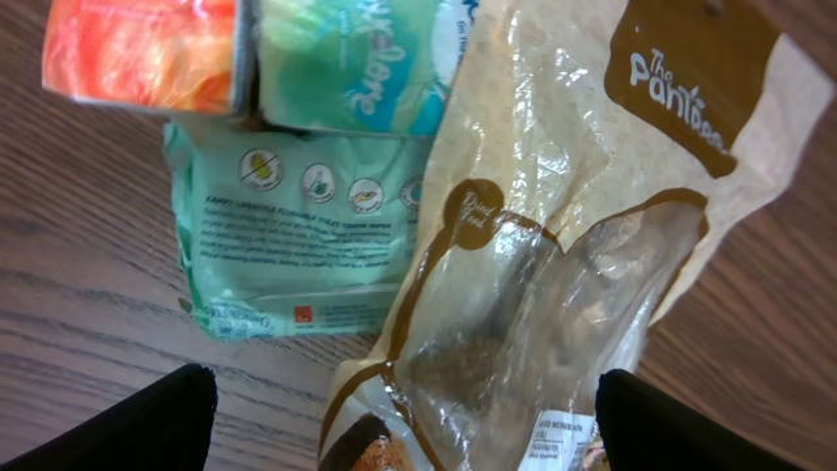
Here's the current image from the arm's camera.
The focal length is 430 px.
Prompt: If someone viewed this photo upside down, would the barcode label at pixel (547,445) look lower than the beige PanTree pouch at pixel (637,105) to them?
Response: No.

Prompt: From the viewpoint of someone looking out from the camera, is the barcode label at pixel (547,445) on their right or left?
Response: Right.

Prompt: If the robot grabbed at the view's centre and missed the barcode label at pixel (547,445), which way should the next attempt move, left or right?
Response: Right.

